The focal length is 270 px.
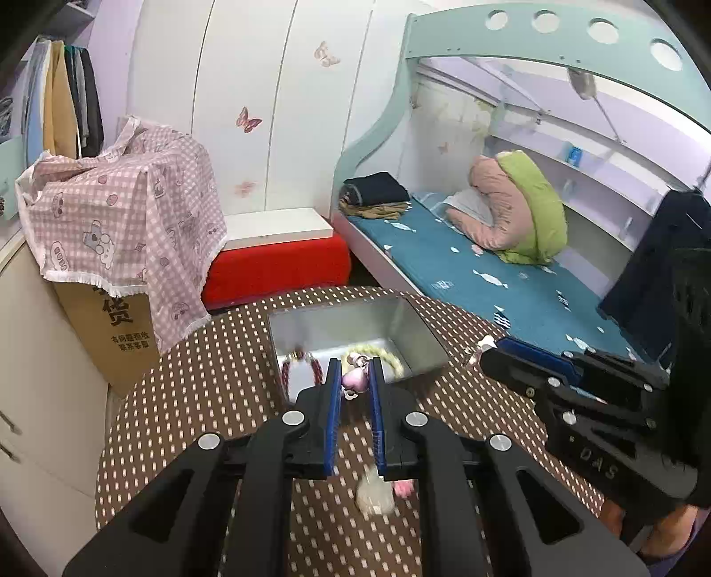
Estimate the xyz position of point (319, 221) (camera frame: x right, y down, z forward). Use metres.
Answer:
(-0.190, -0.390, 1.358)

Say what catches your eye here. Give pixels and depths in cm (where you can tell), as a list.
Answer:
- pale green bracelet [382, 353]
- brown polka-dot cloth [213, 382]: 24.4 cm
- blue bed [480, 275]: 111.0 cm
- red bench [280, 262]: 122.0 cm
- red bead bracelet [307, 369]
- open metal box [413, 329]: 28.0 cm

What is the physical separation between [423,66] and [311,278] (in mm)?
1420

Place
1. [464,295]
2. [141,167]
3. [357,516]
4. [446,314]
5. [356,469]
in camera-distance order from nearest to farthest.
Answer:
1. [357,516]
2. [356,469]
3. [446,314]
4. [141,167]
5. [464,295]

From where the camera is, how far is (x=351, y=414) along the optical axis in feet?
0.733

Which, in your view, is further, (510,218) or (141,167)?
(510,218)

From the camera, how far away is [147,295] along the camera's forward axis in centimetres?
62.0

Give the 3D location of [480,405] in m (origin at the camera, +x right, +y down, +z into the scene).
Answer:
(0.138, 0.120, 0.268)

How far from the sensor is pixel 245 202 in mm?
1313

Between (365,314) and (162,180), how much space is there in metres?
0.657

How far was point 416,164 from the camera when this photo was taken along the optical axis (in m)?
1.607

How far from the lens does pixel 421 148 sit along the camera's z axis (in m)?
1.544

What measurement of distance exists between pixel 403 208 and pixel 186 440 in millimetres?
1474

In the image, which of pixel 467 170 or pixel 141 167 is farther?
pixel 467 170

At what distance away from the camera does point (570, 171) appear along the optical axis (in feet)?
3.844

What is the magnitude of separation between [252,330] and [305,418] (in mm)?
258

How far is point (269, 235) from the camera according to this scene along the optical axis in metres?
1.176

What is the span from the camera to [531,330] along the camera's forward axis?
2.808 ft
